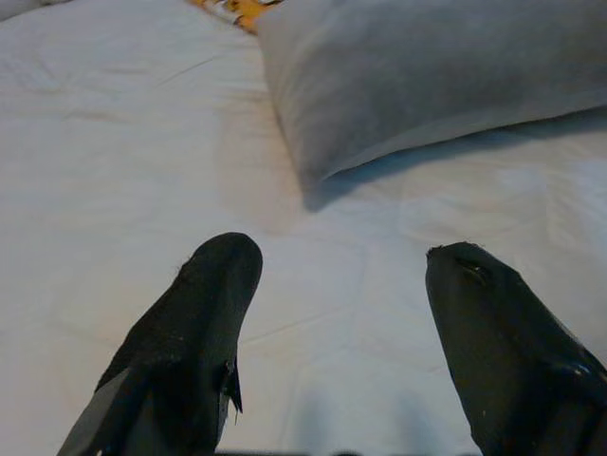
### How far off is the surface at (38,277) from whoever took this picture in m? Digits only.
0.327

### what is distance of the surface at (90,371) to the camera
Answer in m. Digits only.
0.266

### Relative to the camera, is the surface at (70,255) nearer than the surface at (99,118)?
Yes.

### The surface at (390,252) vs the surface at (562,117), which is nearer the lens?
surface at (390,252)

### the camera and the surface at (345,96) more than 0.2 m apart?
Yes.

